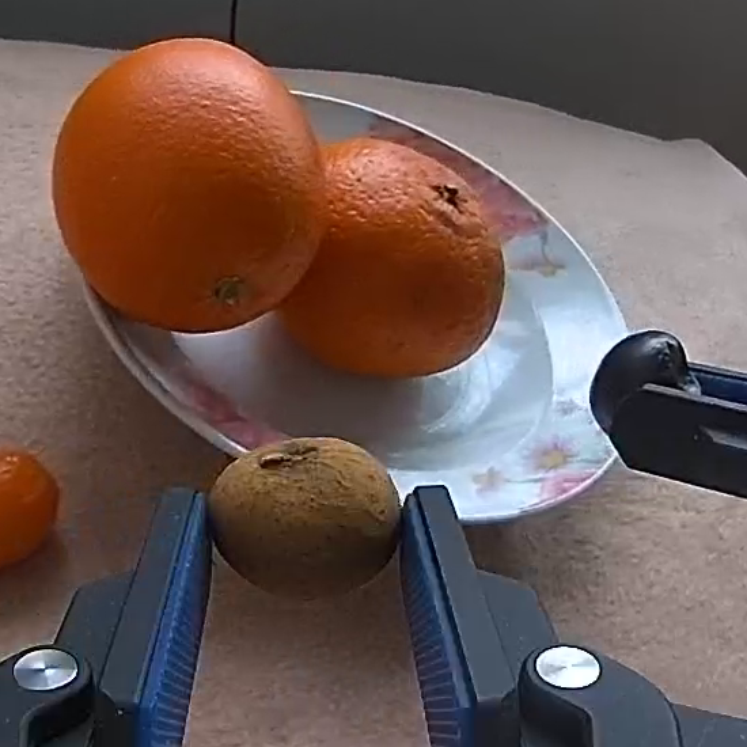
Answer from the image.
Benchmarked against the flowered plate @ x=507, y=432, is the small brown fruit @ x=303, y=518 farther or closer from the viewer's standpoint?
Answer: closer
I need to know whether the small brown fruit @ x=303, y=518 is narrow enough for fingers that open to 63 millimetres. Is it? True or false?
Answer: true
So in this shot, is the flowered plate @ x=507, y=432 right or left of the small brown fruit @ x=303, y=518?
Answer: right
